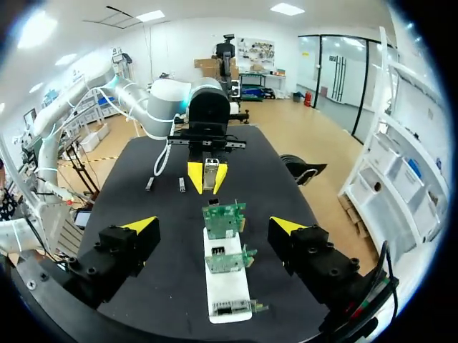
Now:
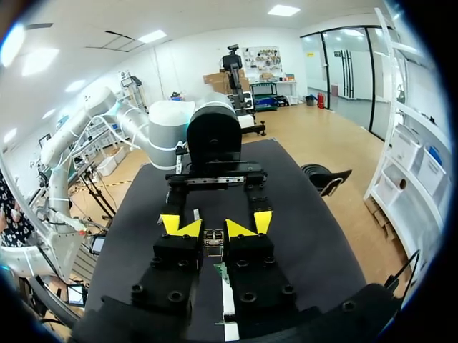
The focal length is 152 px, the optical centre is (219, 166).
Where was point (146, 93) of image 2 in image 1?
[135, 71]
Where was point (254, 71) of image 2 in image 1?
[246, 61]
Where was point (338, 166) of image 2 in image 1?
[315, 160]
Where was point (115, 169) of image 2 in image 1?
[97, 146]
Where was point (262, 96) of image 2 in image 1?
[250, 86]
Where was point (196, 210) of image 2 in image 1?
[181, 178]
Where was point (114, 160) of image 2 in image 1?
[97, 136]
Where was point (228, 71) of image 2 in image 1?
[220, 58]
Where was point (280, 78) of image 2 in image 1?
[271, 72]
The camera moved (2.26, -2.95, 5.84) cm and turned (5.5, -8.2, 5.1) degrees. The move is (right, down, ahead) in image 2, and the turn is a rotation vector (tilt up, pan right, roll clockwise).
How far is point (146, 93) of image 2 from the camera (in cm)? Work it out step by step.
Match in image 1: (135, 71)
Lens distortion: too large to triangulate
Estimated depth ~ 332.9 cm
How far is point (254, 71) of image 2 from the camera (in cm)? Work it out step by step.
Match in image 1: (246, 61)
Lens distortion: too large to triangulate
Estimated depth ~ 337.6 cm
